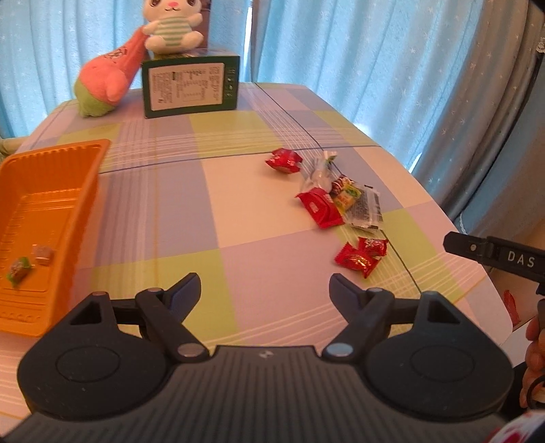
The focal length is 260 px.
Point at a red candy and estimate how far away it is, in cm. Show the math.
Pixel: (284, 159)
Edges: (270, 155), (300, 165)
Size in the image = sqrt((300 - 270)^2 + (165 - 155)^2) = 32 px
Actual size: about 4.6 cm
Distance from the camera = focal length * actual size / size in the image = 260 * 4.6 / 32 = 37.4 cm
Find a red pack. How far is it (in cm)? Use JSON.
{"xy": [320, 206], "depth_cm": 32.1}
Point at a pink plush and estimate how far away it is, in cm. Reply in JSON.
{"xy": [109, 81], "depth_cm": 41.0}
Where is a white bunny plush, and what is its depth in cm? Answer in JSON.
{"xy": [170, 27], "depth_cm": 37.3}
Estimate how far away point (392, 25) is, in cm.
61.9
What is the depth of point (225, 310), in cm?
22.9
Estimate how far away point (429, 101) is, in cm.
77.2
